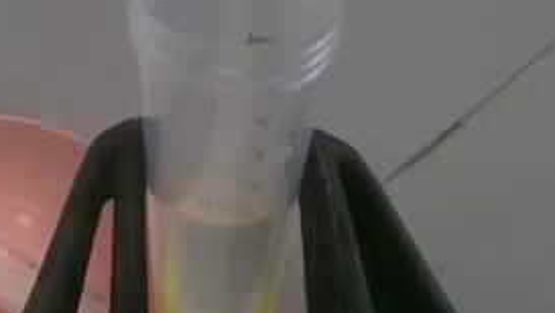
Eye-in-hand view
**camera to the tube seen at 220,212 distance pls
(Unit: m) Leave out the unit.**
0.120

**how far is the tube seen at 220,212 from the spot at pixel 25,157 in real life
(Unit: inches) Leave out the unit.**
9.6

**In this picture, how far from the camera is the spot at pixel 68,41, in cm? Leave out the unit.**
35.2

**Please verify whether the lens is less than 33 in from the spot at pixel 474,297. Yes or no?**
yes

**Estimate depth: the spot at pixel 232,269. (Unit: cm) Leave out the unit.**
13.0

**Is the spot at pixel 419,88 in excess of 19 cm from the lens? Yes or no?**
yes

